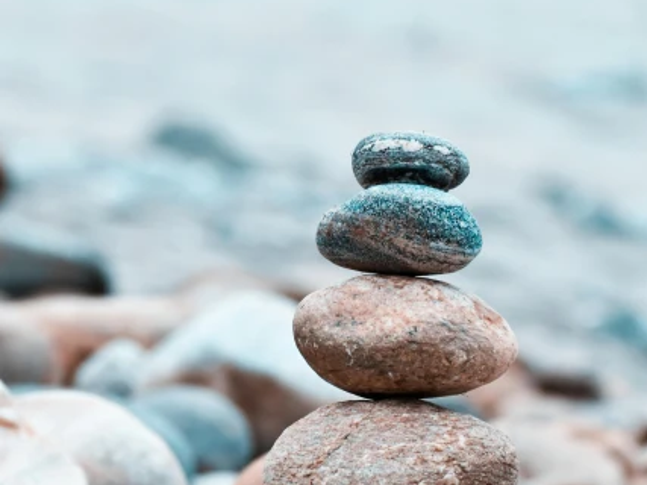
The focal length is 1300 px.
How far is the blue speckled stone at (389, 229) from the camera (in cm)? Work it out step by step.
Endpoints: (316, 231), (482, 241)
Actual size: about 38.3 cm
Apparent size = sqrt((482 - 316)^2 + (241 - 231)^2) = 166 px
Distance from the camera = focal length * actual size / apparent size = 1300 * 38.3 / 166 = 299.9 cm
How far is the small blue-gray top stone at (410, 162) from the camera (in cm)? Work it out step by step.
Endpoints: (351, 159), (468, 163)
Actual size: about 27.9 cm
Apparent size = sqrt((468 - 351)^2 + (163 - 159)^2) = 117 px
Distance from the camera = focal length * actual size / apparent size = 1300 * 27.9 / 117 = 310.0 cm
